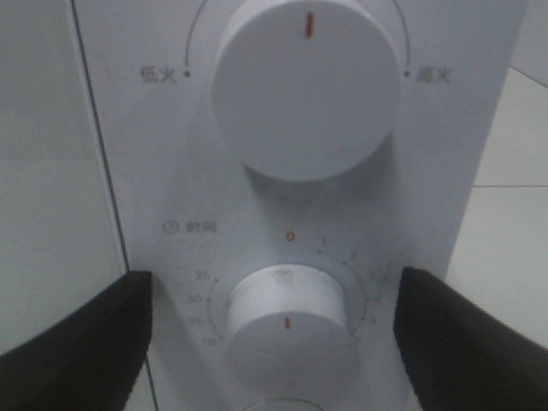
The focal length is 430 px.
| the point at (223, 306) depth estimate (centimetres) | 13.2 |
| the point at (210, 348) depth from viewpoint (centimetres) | 14.1 |
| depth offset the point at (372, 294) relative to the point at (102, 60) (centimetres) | 3.5 |
